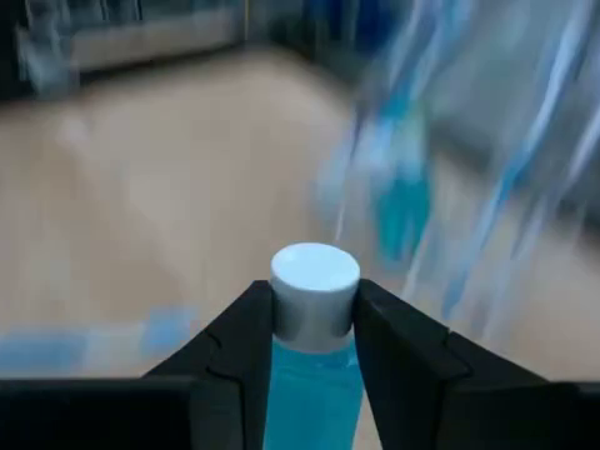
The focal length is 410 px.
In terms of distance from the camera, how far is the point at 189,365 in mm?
61

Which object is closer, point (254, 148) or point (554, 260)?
point (554, 260)

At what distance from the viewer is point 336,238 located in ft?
1.100

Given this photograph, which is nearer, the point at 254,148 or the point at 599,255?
the point at 599,255

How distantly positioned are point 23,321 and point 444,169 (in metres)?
0.387

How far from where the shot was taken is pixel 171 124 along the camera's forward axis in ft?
1.500

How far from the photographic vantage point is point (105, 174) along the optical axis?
0.379 m

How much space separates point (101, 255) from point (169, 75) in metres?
0.348

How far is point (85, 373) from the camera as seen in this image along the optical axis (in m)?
0.231

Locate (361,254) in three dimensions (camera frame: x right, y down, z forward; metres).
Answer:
(0.048, 0.023, 0.324)

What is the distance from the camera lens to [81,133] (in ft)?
1.417

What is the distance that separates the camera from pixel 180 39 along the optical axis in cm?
61.5

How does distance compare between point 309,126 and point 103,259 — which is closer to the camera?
point 103,259

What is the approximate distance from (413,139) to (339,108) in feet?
0.758

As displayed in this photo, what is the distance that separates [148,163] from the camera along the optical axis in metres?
0.397

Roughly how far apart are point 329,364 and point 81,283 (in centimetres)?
24.1

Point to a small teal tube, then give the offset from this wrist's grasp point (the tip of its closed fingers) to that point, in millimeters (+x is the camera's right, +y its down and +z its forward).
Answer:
[310, 363], offset (0, 16, -5)

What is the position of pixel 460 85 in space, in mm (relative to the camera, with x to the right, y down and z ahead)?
(110, -96, 287)
